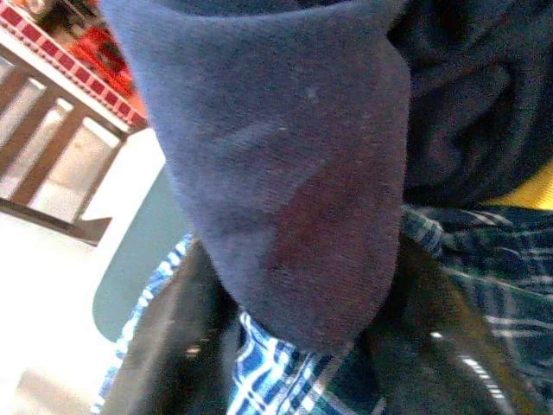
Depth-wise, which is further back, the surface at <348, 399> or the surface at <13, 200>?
surface at <13, 200>

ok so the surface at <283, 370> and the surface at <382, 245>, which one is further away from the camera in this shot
surface at <283, 370>

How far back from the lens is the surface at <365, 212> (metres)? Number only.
0.060

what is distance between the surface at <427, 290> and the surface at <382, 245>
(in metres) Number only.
0.012

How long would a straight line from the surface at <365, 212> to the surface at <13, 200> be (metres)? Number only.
1.040

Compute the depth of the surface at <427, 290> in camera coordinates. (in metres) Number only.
0.063

